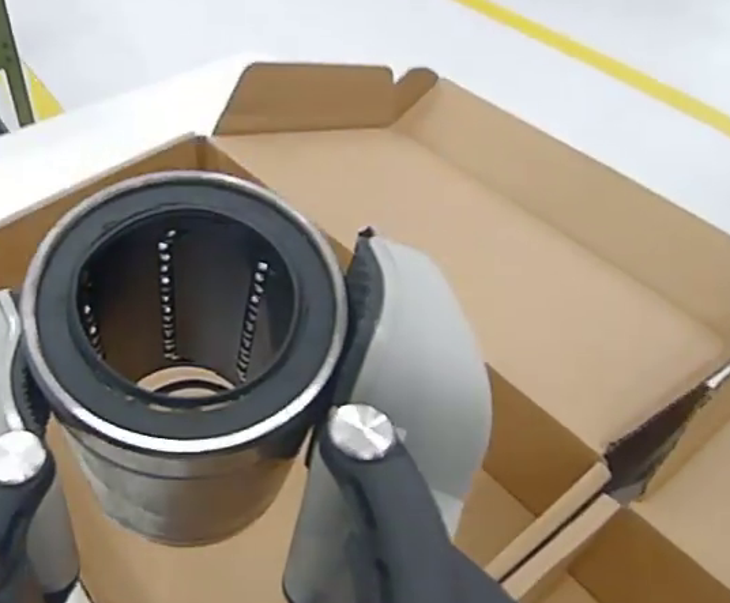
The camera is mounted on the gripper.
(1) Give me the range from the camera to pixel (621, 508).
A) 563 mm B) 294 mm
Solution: B
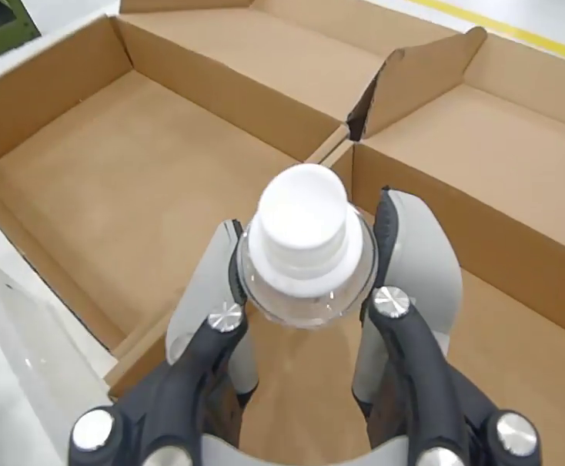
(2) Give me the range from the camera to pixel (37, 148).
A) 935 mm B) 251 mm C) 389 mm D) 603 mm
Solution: C
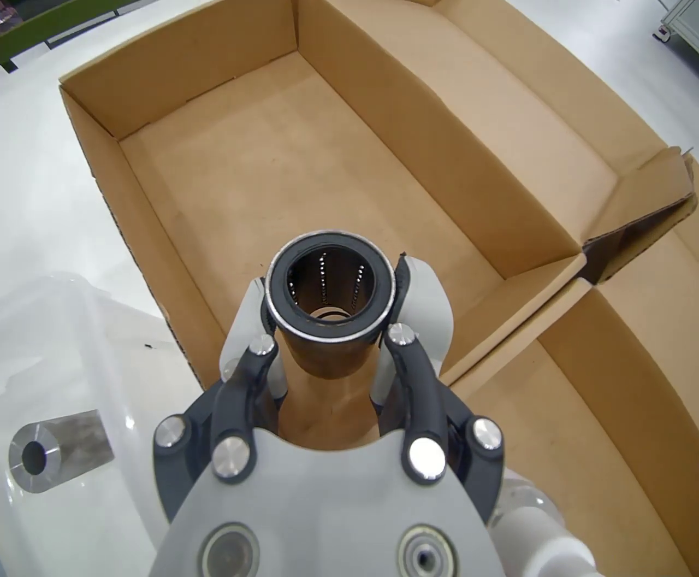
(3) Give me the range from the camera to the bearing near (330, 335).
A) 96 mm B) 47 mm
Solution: A
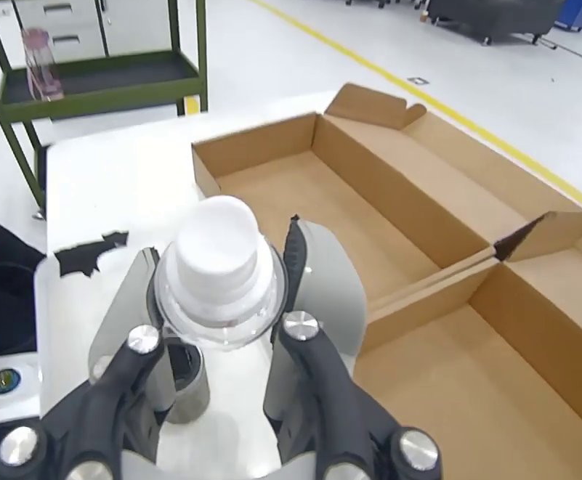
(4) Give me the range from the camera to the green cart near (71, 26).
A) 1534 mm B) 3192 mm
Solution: A
